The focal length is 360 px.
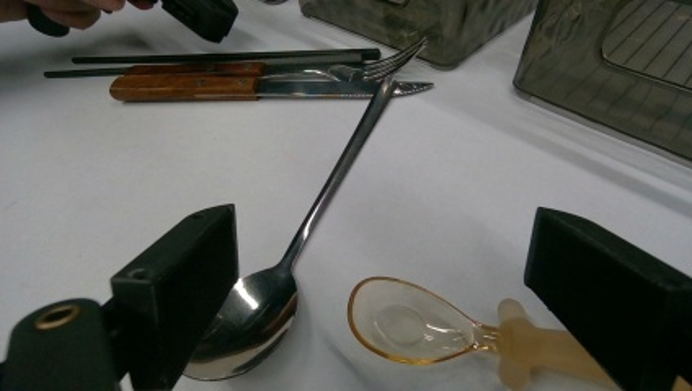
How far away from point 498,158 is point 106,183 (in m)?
0.203

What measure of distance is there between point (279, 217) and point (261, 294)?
0.146 feet

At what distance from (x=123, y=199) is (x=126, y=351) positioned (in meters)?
0.142

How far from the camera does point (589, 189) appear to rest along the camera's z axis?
0.157 m

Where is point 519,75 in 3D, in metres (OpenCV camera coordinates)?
(0.097, -0.067, 0.197)

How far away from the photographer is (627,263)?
0.066 metres

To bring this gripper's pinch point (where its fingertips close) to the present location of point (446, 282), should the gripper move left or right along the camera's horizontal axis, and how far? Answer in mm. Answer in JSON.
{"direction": "right", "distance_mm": 29}

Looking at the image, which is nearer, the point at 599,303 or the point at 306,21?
the point at 599,303

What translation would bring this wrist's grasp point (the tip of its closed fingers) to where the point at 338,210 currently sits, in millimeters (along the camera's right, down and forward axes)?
(-12, 0, 49)

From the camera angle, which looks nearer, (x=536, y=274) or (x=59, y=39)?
(x=536, y=274)

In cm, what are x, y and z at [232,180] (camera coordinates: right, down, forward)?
(-5.7, -0.8, 18.0)

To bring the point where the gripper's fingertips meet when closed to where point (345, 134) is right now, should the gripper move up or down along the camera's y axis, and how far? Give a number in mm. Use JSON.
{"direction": "up", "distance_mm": 40}

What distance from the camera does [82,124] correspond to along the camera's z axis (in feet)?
0.737

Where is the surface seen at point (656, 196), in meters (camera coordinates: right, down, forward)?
(0.135, 0.000, 0.152)

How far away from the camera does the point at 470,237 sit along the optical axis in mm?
147

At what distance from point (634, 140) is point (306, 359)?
0.183 metres

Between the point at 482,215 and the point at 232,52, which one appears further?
the point at 232,52

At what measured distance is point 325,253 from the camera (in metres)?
0.148

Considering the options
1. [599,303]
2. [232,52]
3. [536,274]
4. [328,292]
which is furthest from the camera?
[232,52]

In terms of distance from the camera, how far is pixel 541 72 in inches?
7.28

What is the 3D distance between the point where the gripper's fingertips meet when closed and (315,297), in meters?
0.045

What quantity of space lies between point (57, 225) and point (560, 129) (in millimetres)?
257

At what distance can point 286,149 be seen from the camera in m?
0.191

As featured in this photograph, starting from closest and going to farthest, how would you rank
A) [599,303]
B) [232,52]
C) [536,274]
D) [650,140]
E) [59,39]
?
[599,303] → [536,274] → [650,140] → [232,52] → [59,39]

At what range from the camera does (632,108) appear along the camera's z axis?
16.4cm

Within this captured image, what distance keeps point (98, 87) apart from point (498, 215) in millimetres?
277

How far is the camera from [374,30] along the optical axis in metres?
0.245
